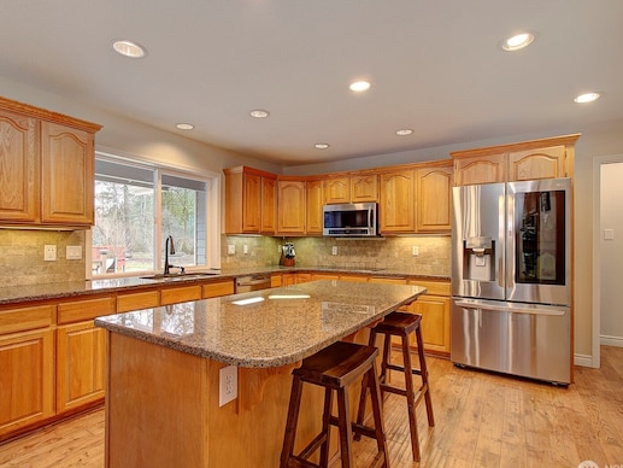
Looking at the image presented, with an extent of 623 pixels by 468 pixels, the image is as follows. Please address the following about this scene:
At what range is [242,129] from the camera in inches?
149

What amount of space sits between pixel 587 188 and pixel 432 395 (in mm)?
2722

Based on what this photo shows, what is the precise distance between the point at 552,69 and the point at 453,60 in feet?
2.47

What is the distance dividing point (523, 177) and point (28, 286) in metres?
4.38

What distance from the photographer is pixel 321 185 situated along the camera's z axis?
199 inches

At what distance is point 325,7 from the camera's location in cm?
182

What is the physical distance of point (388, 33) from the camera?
205 centimetres

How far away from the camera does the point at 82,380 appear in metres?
2.45

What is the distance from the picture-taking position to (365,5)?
181 cm

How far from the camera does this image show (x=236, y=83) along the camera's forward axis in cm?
267

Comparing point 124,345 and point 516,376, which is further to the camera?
point 516,376

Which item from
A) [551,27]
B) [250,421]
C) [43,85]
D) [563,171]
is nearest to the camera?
[250,421]

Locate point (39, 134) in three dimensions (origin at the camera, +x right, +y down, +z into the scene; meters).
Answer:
(-2.00, -0.73, 2.47)

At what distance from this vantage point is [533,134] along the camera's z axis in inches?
156

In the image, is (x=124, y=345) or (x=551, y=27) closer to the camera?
(x=124, y=345)

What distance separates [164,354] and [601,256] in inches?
216

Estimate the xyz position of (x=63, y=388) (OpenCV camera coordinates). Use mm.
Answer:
(-1735, 1081, 2340)

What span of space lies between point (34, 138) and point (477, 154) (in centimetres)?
389

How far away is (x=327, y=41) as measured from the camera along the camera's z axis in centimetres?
212

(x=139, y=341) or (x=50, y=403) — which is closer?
(x=139, y=341)

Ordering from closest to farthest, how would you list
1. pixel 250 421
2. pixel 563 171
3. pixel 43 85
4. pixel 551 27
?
1. pixel 250 421
2. pixel 551 27
3. pixel 43 85
4. pixel 563 171

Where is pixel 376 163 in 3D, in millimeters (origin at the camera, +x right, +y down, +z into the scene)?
(914, -998, 4970)

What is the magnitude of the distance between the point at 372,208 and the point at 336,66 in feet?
7.84
